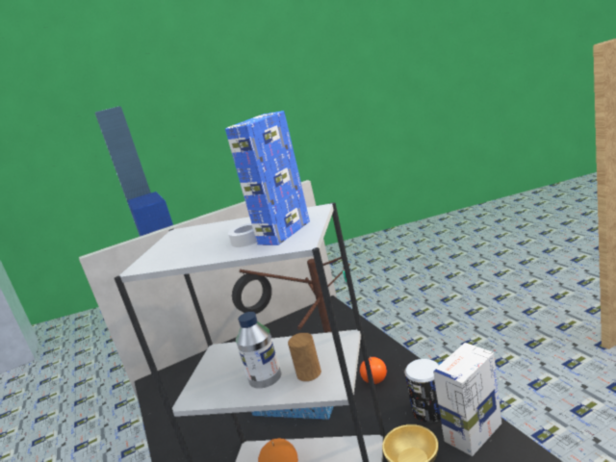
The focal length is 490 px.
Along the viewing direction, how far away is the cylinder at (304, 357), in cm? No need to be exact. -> 80 cm
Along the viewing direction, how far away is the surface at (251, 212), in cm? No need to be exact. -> 71 cm
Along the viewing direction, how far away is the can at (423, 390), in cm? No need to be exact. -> 99 cm
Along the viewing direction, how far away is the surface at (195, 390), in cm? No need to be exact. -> 86 cm
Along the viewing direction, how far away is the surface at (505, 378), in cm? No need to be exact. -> 235 cm
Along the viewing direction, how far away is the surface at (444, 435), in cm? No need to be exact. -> 96 cm
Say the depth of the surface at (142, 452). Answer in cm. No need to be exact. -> 243 cm
